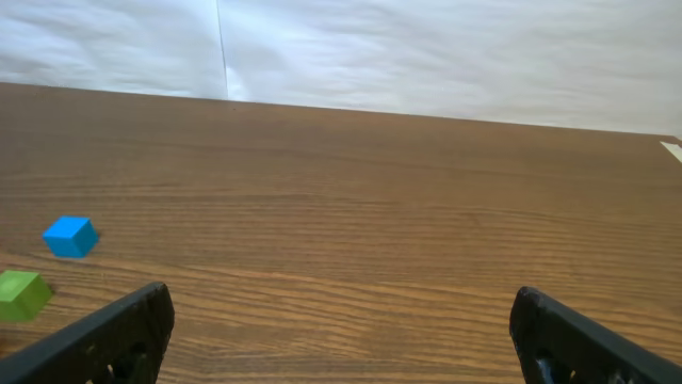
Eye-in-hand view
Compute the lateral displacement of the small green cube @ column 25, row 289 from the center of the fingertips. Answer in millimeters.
Roughly 239mm to the left for the small green cube @ column 25, row 289.

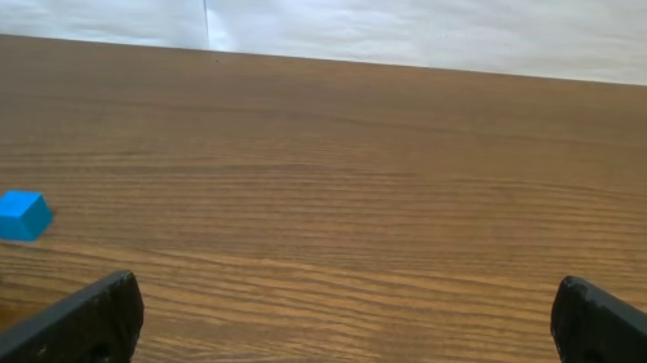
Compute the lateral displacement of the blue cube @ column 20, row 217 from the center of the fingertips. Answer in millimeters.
Roughly 240mm to the left for the blue cube @ column 20, row 217.

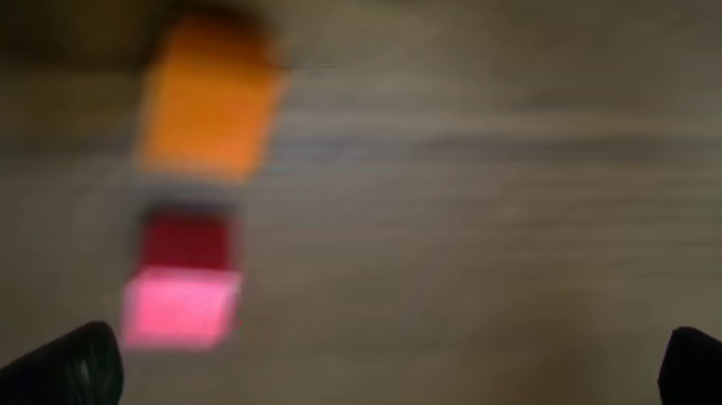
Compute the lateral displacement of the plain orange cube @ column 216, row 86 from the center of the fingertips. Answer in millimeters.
Roughly 40mm to the left for the plain orange cube @ column 216, row 86.

